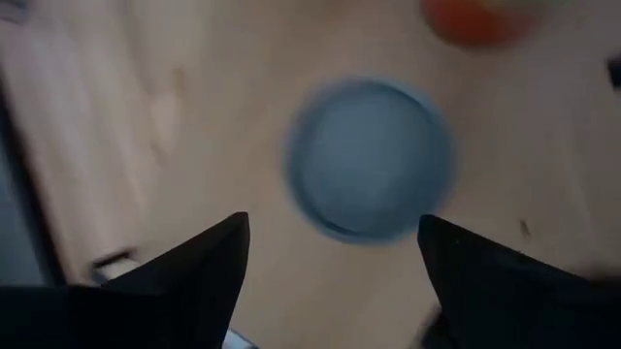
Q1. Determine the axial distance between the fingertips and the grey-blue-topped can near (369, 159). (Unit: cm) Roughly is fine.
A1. ~8 centimetres

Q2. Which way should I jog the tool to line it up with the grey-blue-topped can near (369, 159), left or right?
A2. Right

